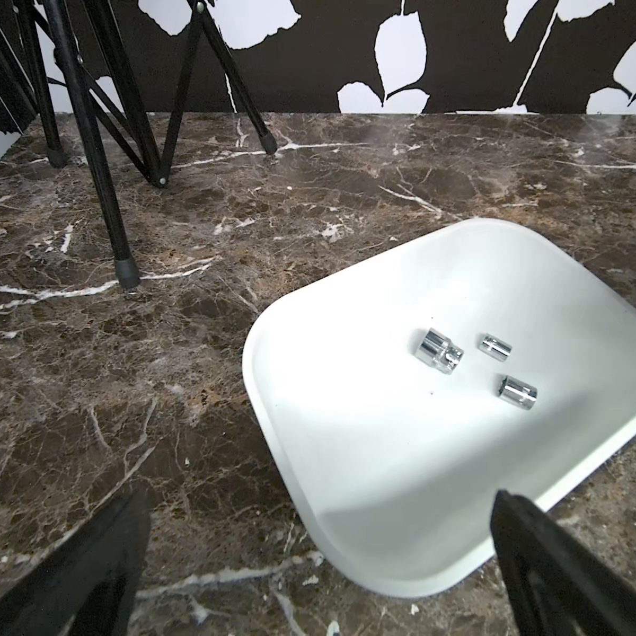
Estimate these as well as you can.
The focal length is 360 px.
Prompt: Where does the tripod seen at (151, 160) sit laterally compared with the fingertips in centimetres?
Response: Left 18.0 centimeters.

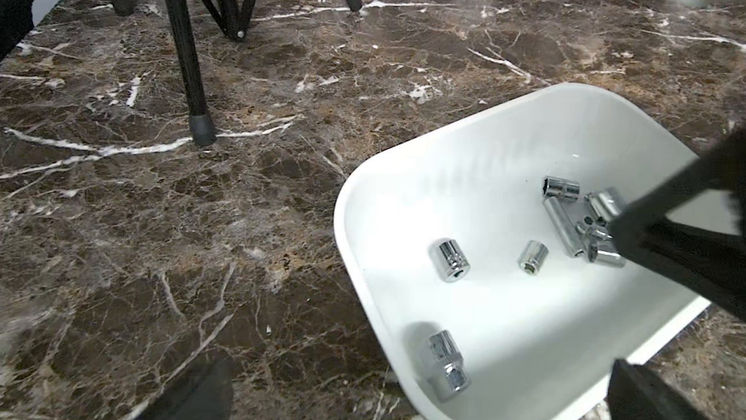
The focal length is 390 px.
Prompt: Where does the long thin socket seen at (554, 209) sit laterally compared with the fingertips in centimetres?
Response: Right 10.2 centimeters.

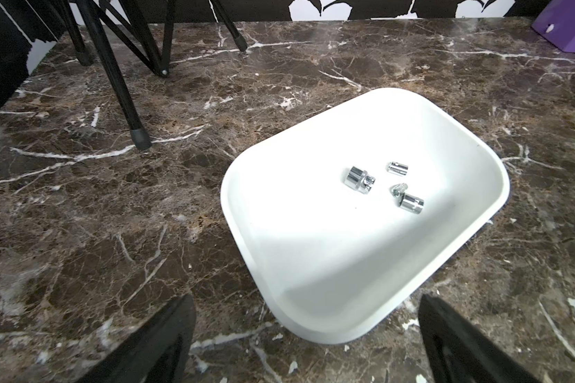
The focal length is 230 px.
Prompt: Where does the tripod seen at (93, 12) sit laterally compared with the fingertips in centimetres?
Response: Left 20.3 centimeters.

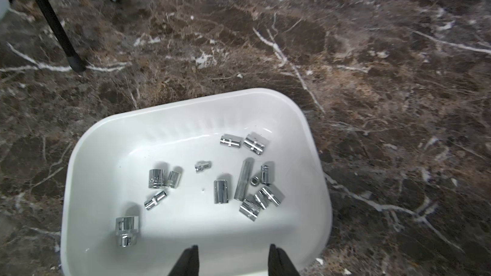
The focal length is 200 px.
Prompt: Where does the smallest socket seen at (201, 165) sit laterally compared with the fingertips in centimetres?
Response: Left 3.8 centimeters.

